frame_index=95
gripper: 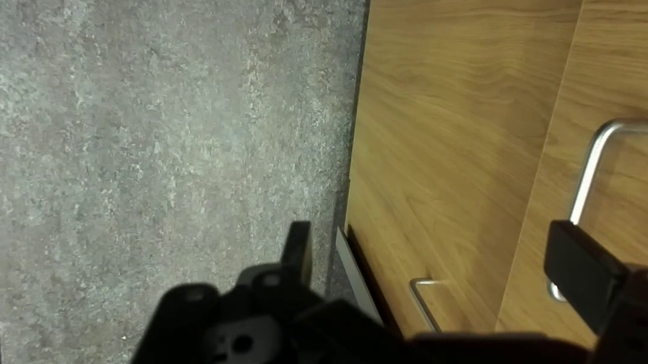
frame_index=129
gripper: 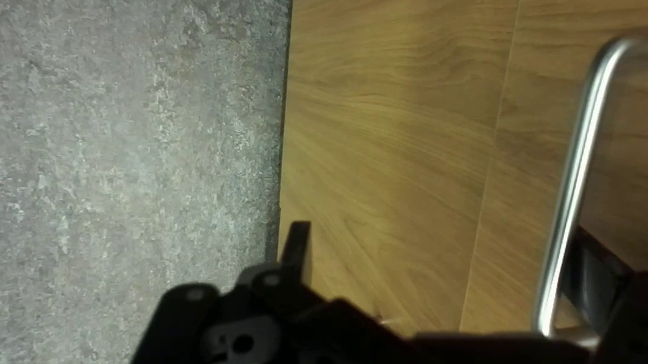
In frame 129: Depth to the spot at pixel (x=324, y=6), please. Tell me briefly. It's 0.560 meters away.
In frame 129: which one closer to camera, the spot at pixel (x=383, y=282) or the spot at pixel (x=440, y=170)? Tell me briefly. The spot at pixel (x=440, y=170).
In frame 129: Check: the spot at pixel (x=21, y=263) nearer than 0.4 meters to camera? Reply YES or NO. NO.
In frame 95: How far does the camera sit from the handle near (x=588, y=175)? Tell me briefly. Close to 0.239 meters.
